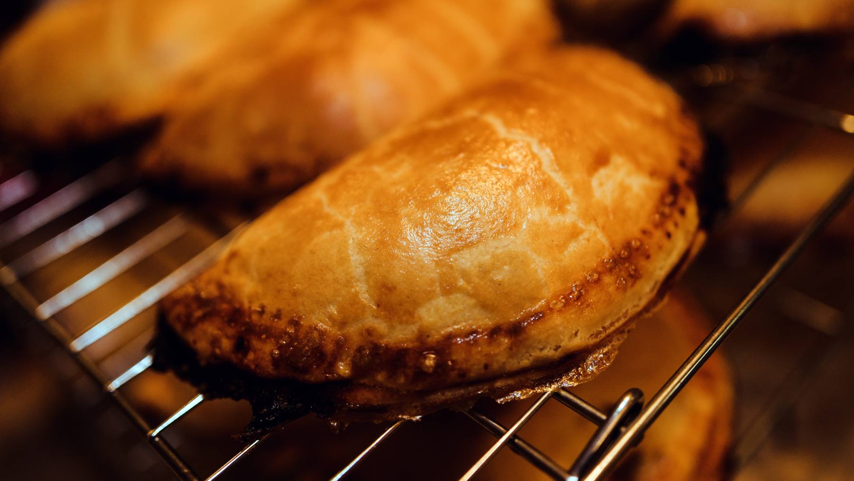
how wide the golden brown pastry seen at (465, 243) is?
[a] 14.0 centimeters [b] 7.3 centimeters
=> [b]
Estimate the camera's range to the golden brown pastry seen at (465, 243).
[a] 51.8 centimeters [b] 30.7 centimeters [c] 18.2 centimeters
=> [c]
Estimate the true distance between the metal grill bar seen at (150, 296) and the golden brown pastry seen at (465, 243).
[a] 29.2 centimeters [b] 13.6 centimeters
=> [b]
